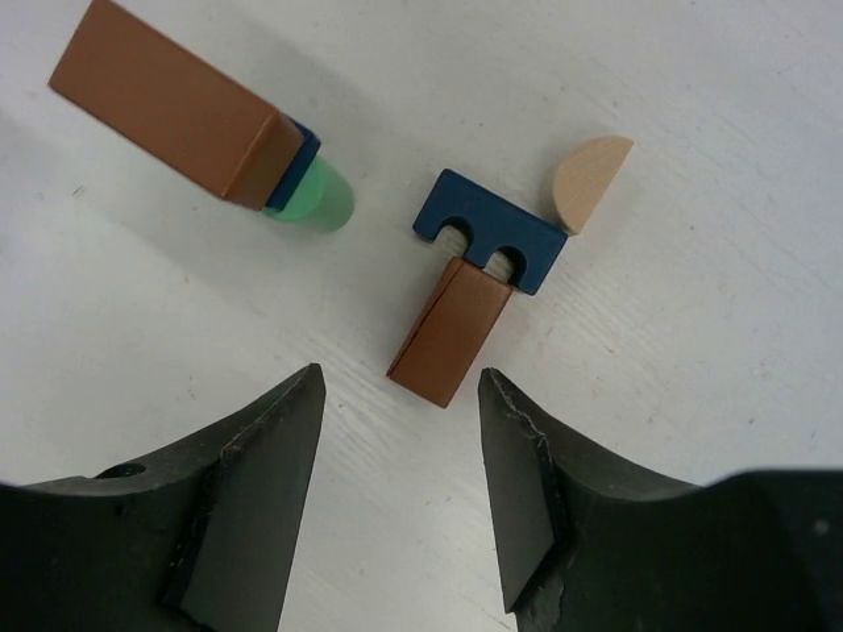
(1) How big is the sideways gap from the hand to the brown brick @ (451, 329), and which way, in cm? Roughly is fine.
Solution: About 2 cm to the right.
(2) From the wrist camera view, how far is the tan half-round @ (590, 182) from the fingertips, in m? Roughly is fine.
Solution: Approximately 0.12 m.
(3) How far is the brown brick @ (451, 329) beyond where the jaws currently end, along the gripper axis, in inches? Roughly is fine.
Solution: Looks like 2 in.
